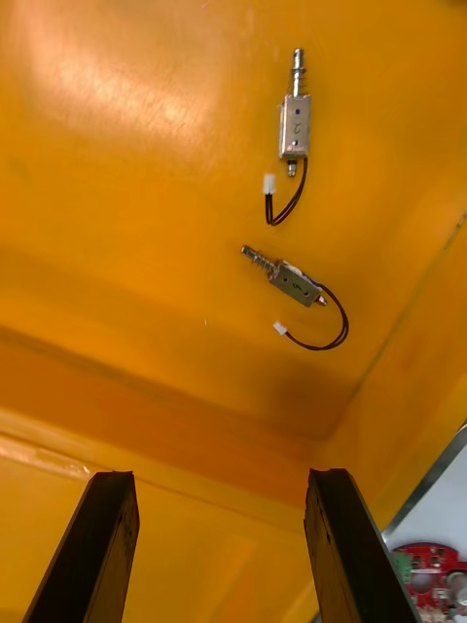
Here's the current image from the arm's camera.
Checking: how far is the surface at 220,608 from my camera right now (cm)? 33.1 cm.
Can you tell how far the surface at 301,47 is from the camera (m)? 0.199 m.
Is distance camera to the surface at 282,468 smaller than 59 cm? Yes.
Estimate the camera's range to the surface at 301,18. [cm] 19.5 cm.
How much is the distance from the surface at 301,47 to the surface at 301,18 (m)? 0.013 m.
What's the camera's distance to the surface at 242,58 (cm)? 20.1 cm.
